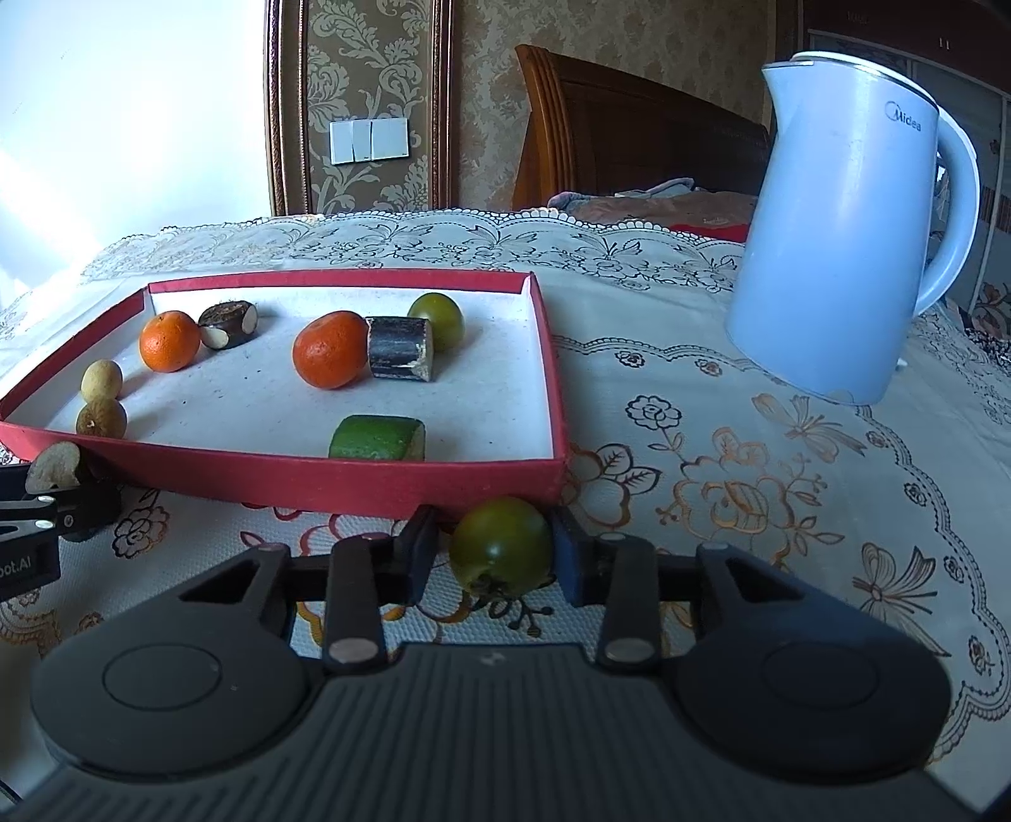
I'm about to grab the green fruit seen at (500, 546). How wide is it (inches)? ~1.1 inches
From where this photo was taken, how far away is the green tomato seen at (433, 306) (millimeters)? ~261 millimeters
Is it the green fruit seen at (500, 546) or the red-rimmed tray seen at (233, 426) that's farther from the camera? the red-rimmed tray
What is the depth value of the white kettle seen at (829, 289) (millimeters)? ~237 millimeters
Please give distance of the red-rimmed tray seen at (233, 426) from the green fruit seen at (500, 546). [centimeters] ~16.6 centimeters
